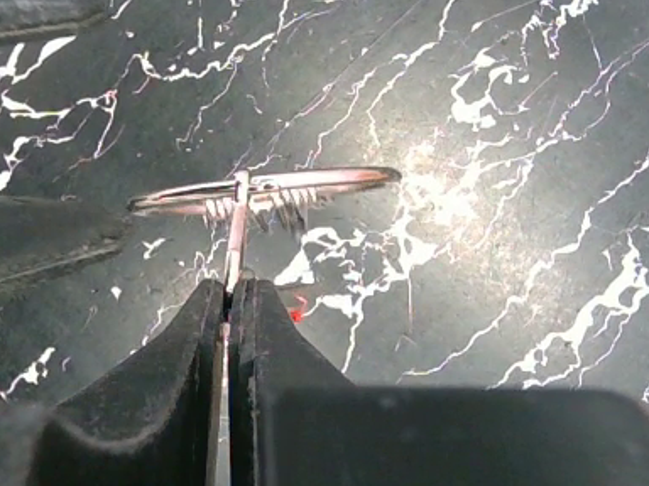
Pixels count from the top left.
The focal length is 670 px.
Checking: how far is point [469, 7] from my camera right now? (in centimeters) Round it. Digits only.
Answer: 37
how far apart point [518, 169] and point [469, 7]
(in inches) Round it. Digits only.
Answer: 4
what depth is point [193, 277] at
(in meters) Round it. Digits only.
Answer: 0.38
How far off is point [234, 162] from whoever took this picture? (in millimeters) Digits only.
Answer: 378
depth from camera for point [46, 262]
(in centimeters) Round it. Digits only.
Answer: 13
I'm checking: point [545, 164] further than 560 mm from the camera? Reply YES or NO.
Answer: NO.
